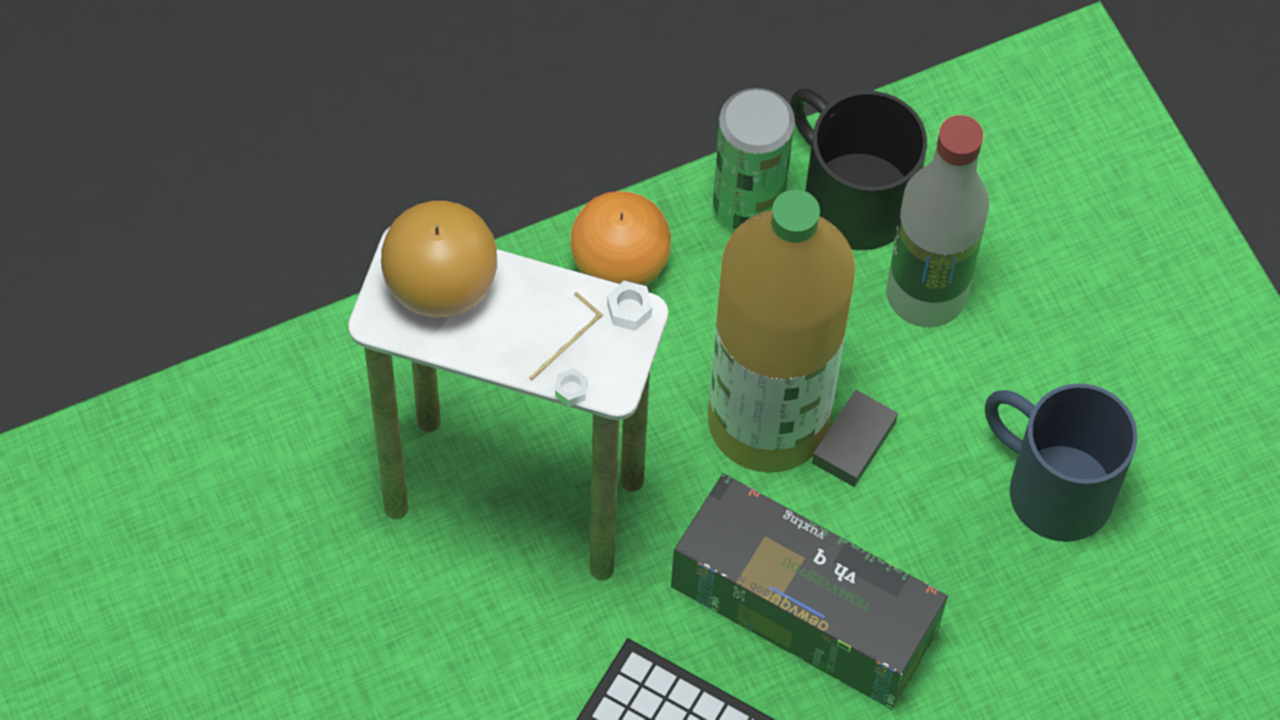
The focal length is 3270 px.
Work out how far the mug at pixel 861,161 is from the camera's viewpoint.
about 244 centimetres
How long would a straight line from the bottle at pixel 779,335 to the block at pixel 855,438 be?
about 21 centimetres
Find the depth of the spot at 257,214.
about 311 centimetres
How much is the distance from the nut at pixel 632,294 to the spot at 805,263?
about 12 centimetres
